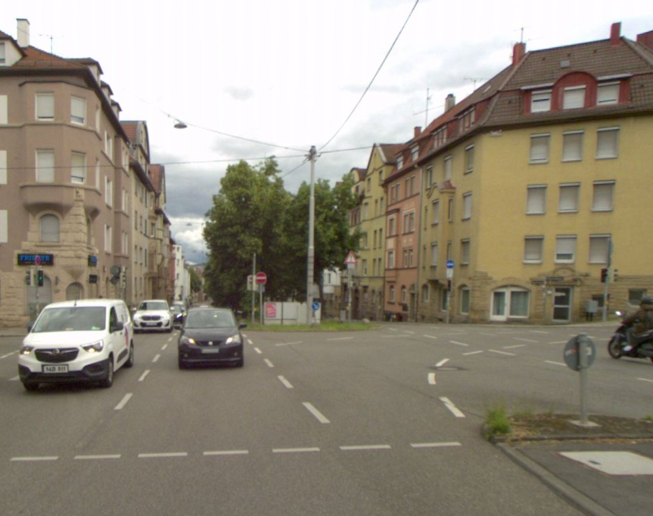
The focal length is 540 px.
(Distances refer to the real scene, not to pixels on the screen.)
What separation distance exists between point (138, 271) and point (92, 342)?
4169 cm

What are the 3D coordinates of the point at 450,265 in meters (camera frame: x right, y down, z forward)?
(7.76, 0.70, 39.21)

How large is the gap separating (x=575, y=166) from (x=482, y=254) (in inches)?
285

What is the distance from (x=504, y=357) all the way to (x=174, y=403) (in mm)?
8904

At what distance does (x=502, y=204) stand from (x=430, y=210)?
7.28 meters

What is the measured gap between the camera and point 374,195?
6321 cm

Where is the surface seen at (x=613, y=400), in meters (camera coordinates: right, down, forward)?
(4.17, 2.21, 9.07)

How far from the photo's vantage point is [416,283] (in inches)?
1985

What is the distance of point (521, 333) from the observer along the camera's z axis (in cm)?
2253

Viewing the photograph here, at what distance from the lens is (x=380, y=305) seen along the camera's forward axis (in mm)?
59451

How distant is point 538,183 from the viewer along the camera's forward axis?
39062mm

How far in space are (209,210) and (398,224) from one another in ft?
62.8

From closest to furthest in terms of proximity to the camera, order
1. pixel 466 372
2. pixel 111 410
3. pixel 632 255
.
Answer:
1. pixel 111 410
2. pixel 466 372
3. pixel 632 255

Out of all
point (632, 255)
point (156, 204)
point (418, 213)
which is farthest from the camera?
point (156, 204)

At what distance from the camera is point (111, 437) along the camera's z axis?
21.7 feet

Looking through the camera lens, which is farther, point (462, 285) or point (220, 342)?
point (462, 285)

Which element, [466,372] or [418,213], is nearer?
[466,372]

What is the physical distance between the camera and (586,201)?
126 ft

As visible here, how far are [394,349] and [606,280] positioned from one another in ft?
86.6

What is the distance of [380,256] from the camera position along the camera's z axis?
60300 millimetres

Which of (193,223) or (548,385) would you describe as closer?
(548,385)

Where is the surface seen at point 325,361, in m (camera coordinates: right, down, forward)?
(-0.13, 2.53, 13.18)

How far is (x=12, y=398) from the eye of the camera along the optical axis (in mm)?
9247
